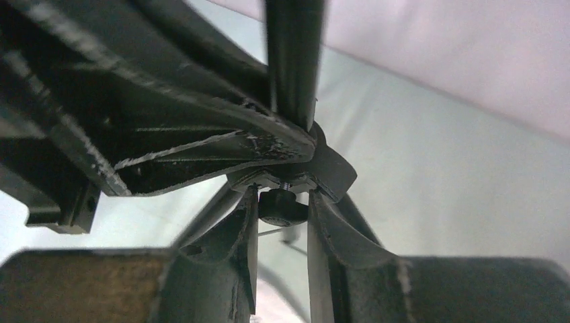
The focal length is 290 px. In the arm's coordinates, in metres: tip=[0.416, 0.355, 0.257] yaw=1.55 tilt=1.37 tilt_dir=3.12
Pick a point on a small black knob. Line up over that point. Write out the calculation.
Small black knob: pixel (282, 208)
Where the gripper would land: (284, 194)
Error right in the picture ≈ -0.001 m
Error up in the picture ≈ -0.011 m
Picture right, in the arm's axes = (cos(yaw), sin(yaw)) = (cos(1.55), sin(1.55)) = (0.021, 1.000)
Picture up, in the arm's axes = (-sin(yaw), cos(yaw)) = (-1.000, 0.021)
Move = error right * picture right + error up * picture up = -0.001 * (0.021, 1.000) + (-0.011) * (-1.000, 0.021) = (0.011, -0.001) m
Target = tip + move = (0.416, 0.355) + (0.011, -0.001) = (0.427, 0.354) m
Distance to move = sqrt(0.011^2 + (-0.001)^2) = 0.011 m
Lined up to begin with (within 0.02 m)? 0.011 < 0.02, so yes
